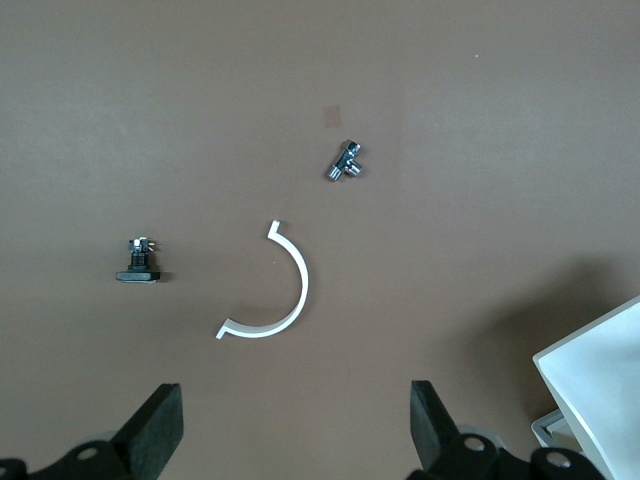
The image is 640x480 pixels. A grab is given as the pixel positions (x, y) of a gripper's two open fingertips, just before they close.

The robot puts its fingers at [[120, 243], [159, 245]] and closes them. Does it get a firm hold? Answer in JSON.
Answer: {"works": true}

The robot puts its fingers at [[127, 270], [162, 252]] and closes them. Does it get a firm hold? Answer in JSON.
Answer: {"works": false, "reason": "finger_hits_object"}

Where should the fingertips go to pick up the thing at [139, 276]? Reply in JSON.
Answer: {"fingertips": [[124, 259], [165, 264]]}

